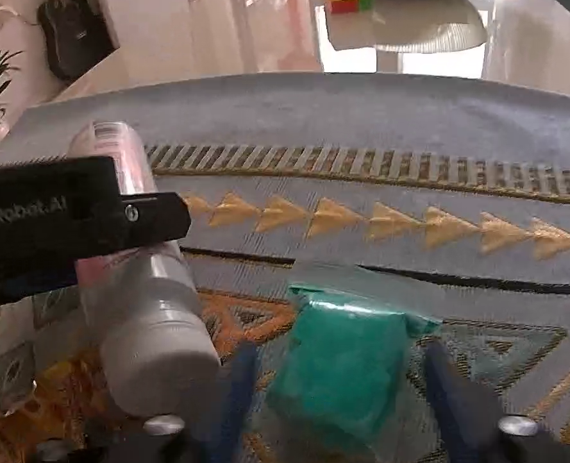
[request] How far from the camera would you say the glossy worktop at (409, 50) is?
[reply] approximately 32.4 centimeters
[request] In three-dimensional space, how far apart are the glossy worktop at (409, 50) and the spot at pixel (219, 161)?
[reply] approximately 21.2 centimeters
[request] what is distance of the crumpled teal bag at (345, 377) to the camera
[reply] approximately 10.6 centimeters
